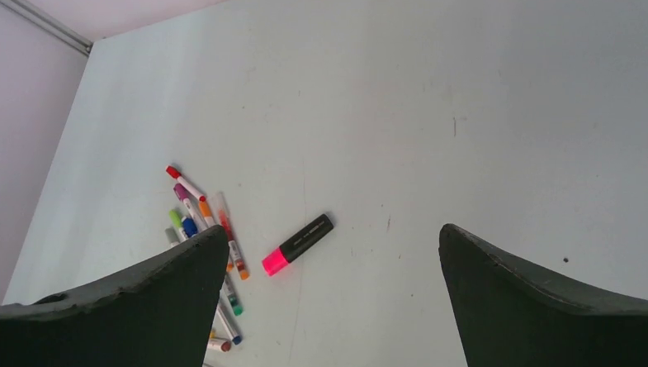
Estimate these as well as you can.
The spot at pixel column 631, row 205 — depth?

Somewhere near 323mm.

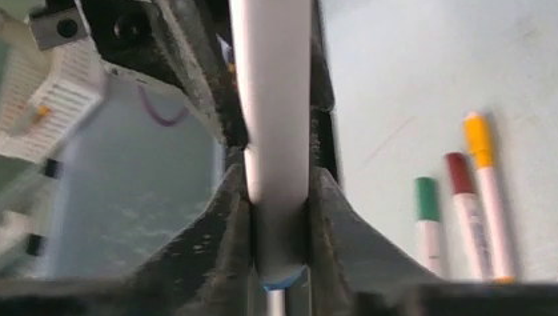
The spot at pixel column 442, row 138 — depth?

Somewhere near 393mm.

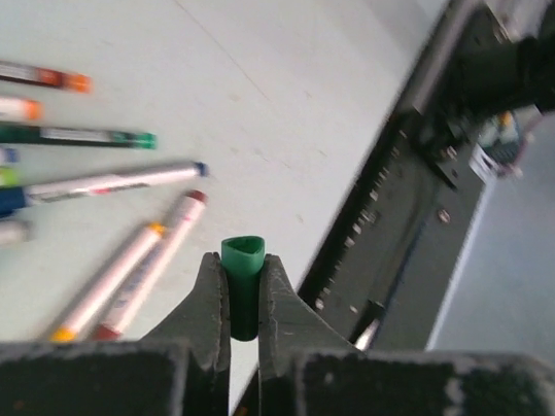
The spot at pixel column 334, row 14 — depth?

Somewhere near 356mm.

